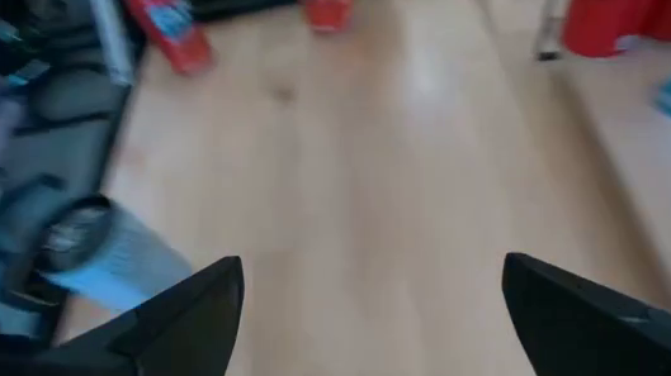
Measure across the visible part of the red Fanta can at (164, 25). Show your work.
Physical size: about 6.2 cm
Endpoints: (147, 36), (189, 12)
Apparent size = sqrt((189 - 147)^2 + (36 - 12)^2) = 48 px
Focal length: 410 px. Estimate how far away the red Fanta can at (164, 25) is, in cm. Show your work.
Distance from the camera = focal length * physical size / apparent size = 410 * 6.2 / 48 = 53.0 cm
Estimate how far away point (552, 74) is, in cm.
44.0
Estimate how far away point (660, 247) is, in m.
0.28
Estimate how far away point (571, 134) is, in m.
0.39
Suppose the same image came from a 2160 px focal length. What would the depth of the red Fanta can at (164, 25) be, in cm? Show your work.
Distance from the camera = focal length * physical size / apparent size = 2160 * 6.2 / 48 = 279.0 cm
